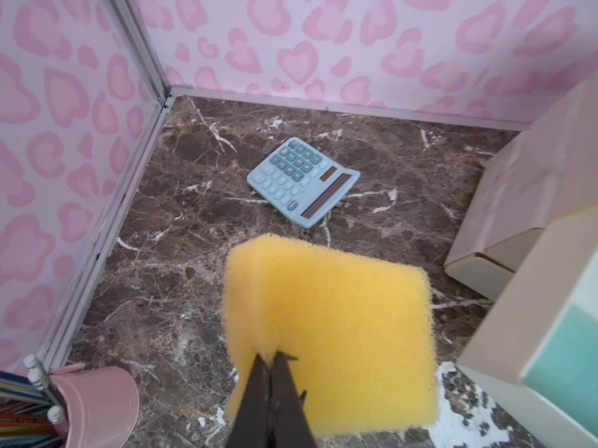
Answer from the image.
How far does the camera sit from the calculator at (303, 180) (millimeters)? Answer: 397 millimeters
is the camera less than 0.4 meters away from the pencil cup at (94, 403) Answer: yes
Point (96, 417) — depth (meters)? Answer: 0.220 meters
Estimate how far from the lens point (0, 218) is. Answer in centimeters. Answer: 26.4 centimeters
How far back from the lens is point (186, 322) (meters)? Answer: 0.329 meters
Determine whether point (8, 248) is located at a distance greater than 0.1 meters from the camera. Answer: yes
